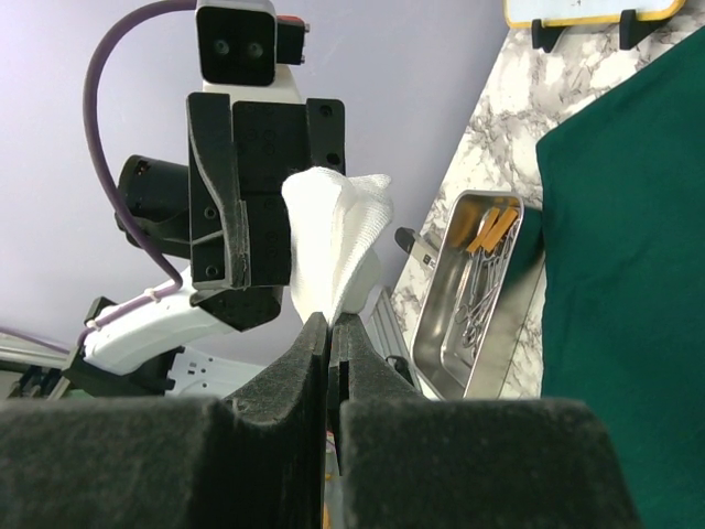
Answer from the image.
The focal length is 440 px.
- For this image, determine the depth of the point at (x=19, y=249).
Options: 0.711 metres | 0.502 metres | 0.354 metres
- 0.711 metres
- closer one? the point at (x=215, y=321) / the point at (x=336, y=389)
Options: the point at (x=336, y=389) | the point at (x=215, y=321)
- the point at (x=336, y=389)
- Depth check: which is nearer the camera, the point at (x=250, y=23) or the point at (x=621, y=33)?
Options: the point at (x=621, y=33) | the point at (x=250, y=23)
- the point at (x=250, y=23)
